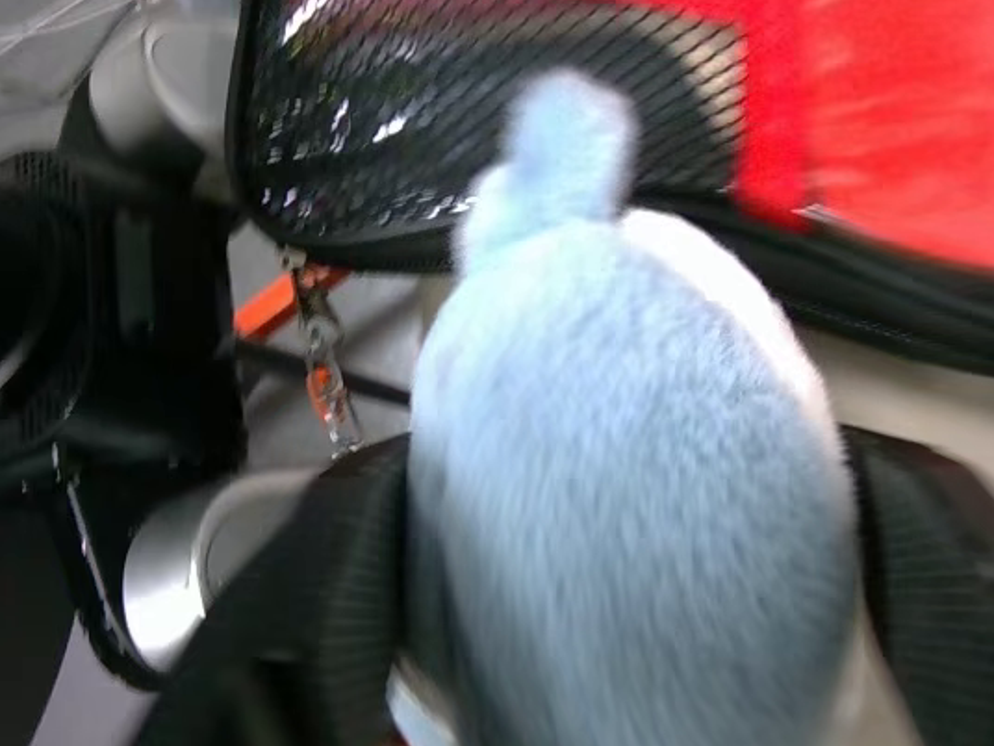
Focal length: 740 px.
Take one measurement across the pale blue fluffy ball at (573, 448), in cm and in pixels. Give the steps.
Physical span ≈ 5.2 cm
Edge pixels: (410, 436), (848, 470)
Span in pixels = √((848 − 410)² + (470 − 436)²) = 439 px
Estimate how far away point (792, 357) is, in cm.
8.7
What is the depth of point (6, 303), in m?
0.242
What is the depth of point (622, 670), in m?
0.075
